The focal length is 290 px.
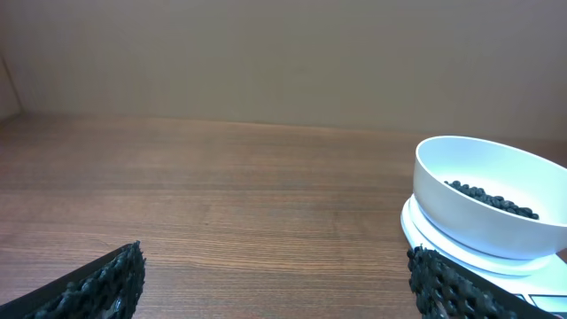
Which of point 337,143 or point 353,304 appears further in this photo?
point 337,143

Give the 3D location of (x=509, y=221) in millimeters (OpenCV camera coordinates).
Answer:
(186, 51, 235)

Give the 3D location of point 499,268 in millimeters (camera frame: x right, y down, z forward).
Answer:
(203, 102, 269)

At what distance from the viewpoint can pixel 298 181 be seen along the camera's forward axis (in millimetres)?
437

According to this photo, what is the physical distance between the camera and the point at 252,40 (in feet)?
1.78

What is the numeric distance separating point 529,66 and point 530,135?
16.4cm

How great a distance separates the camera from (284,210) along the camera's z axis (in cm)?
37.7

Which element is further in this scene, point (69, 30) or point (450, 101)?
point (450, 101)

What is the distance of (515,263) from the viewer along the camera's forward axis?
0.27 m

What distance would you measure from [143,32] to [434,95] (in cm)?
59.0

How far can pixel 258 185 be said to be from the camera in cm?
42.1

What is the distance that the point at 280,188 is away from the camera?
1.370 feet

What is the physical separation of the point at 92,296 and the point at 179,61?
1.846 ft

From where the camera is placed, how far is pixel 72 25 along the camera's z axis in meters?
0.53

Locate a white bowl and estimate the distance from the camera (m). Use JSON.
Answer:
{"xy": [492, 208], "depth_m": 0.238}

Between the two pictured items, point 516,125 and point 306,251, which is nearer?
point 306,251

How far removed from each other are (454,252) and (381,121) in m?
0.39

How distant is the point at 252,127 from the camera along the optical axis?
1.969 feet
